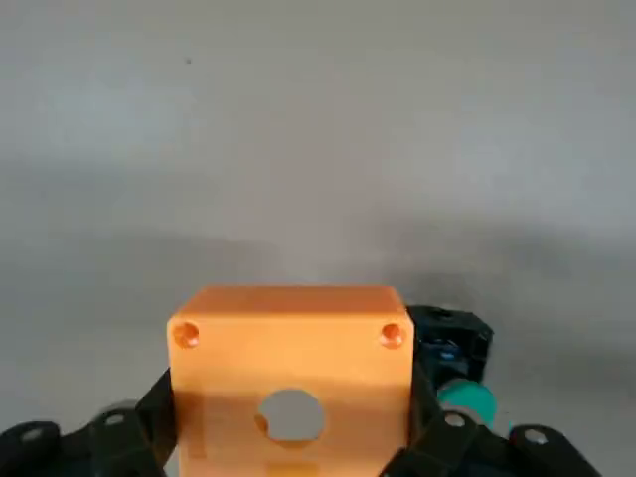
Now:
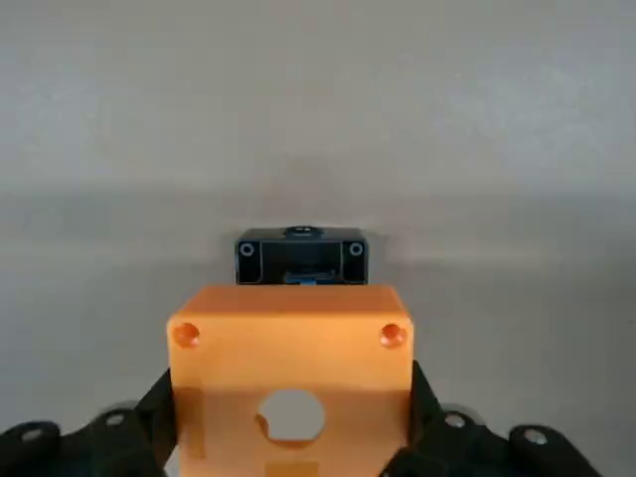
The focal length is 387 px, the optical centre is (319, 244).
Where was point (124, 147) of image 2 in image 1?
[315, 234]
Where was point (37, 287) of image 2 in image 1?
hidden
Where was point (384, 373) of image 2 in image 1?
moved
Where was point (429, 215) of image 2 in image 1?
[525, 309]
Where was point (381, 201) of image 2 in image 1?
[493, 295]
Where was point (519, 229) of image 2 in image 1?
[587, 326]
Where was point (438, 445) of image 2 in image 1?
on the gripper
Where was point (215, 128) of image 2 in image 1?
[384, 230]
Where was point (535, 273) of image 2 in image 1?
[593, 360]
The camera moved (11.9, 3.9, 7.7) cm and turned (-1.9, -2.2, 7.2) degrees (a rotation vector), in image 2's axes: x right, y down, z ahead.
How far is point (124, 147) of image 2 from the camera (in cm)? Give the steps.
Same point in image 1: (315, 234)
Lens distortion: small
Without the rotation = (315, 234) rotated by (1.9, 2.2, -7.2) degrees = (328, 221)
Parallax in x = 328 − 124 = 204 px
Pixels from centre = 328 − 319 = 9 px
Depth = (focal length × move right − pixels from centre × move ahead) / parallax = (387 × 11.9 − 9 × 7.7) / 204 = (4605.3 − 69.3) / 204 = 4536 / 204 = 22.2 cm
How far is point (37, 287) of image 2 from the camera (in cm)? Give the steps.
Same point in image 1: hidden, so can't triangulate
Estimated depth ≈ 23.8 cm
